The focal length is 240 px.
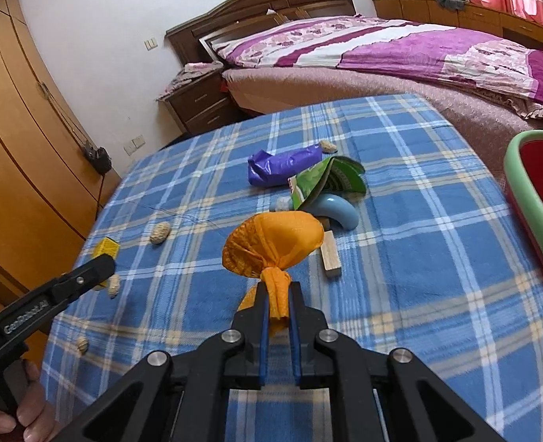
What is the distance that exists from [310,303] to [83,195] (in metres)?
1.20

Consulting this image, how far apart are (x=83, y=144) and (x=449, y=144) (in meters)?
1.73

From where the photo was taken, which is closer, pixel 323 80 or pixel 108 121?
pixel 323 80

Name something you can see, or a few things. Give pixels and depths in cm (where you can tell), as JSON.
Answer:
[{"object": "green wrapper", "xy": [326, 185]}, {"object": "purple wrapper", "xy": [284, 167], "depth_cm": 23.1}, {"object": "orange net bag", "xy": [273, 244]}, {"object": "blue pipe elbow", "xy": [335, 212], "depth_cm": 17.6}, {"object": "bed", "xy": [394, 56], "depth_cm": 59.2}, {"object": "wood block", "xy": [331, 255], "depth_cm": 16.0}]

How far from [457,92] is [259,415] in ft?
2.50

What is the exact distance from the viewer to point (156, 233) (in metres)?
0.24

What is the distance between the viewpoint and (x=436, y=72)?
0.48 m

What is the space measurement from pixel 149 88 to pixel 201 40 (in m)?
0.55

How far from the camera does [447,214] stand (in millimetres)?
157

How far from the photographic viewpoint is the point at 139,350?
16.6cm

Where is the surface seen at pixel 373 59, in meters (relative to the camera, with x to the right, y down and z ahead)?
(0.352, -0.566, 0.655)

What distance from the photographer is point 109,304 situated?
216 millimetres

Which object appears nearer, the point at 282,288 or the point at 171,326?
the point at 282,288

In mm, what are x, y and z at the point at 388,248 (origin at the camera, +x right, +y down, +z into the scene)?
(84, 19, 159)

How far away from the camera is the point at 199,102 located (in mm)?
1484

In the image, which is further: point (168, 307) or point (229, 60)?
point (229, 60)

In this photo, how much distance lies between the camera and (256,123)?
370 millimetres

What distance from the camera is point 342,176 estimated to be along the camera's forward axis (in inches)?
7.51
